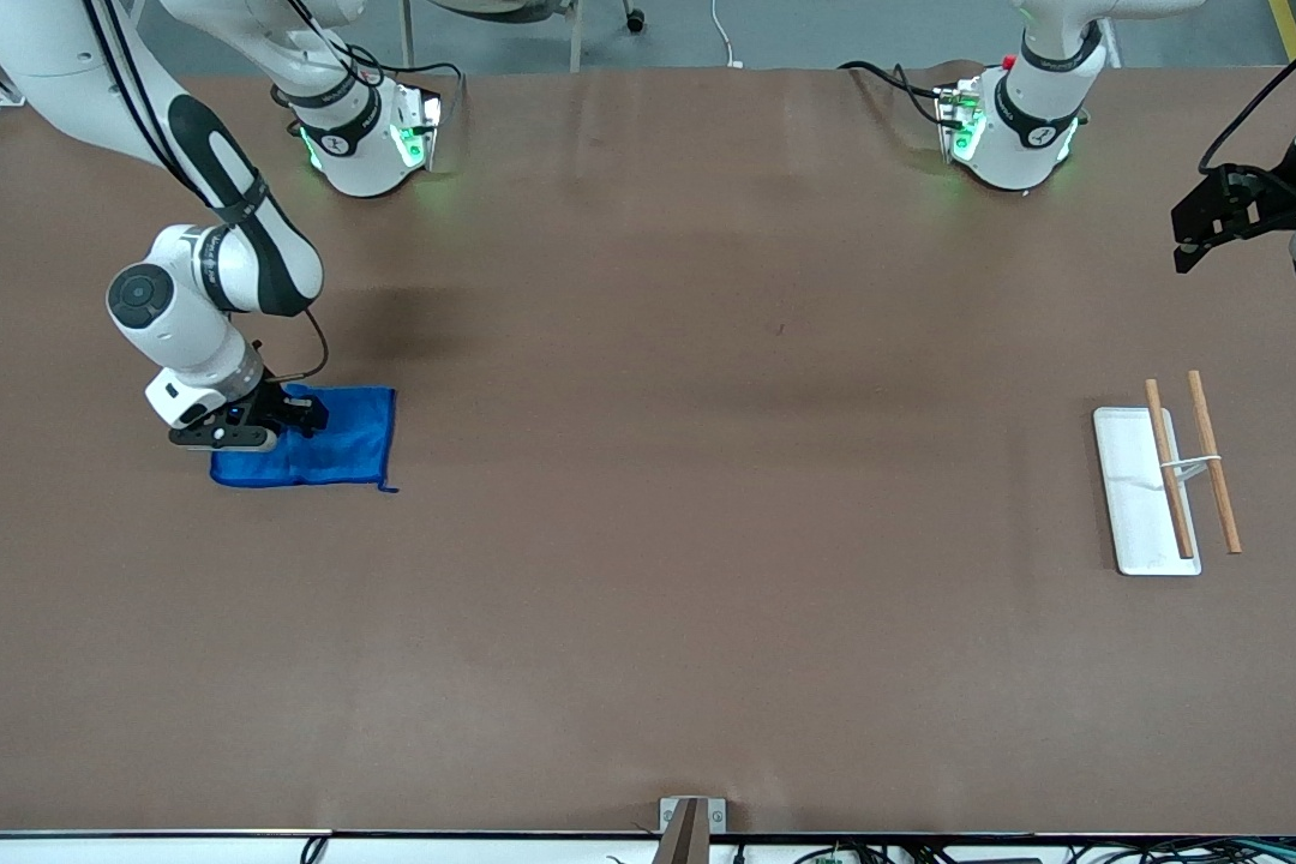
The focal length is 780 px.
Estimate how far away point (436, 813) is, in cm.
97.7
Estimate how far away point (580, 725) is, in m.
1.01
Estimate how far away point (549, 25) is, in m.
2.54
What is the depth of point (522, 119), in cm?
135.9
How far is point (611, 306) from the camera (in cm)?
122.8
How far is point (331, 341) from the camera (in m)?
1.22
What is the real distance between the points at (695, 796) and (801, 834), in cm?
13.6
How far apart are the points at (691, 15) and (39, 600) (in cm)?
234.3
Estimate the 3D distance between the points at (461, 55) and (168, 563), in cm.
196.5
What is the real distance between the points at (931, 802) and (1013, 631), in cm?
24.3
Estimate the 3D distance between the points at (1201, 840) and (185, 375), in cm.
133.4
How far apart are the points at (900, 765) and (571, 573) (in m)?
0.49
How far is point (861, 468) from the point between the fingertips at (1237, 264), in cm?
55.7
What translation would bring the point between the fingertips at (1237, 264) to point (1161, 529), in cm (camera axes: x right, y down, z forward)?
21.2, 27.0, 45.0
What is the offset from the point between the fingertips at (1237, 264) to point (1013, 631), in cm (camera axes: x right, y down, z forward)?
-0.9, 40.0, 40.8
